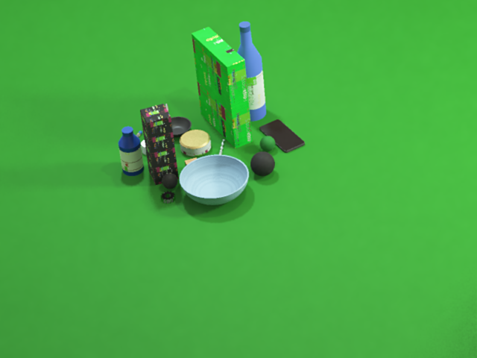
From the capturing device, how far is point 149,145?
439.4cm

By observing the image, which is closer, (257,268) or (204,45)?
(257,268)

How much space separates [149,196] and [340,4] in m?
1.045

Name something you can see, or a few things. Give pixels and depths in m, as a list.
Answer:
- bottle (253, 73): 4.563 m
- phone (282, 136): 4.583 m

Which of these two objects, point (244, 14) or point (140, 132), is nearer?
point (140, 132)

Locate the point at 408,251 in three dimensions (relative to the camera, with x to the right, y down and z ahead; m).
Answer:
(0.430, 0.184, 4.176)

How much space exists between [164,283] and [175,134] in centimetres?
58.6

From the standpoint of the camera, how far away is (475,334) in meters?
3.925

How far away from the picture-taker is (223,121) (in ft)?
15.008

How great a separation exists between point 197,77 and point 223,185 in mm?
359

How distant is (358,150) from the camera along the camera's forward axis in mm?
4519

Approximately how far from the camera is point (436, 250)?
4169mm

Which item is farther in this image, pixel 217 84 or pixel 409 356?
pixel 217 84

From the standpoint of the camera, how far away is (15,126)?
4734mm

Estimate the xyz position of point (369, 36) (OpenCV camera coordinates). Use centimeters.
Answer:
(39.3, -42.6, 494.7)

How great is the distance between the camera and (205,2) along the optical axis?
517.0 cm

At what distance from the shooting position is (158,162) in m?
4.427

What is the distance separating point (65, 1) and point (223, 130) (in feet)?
3.038
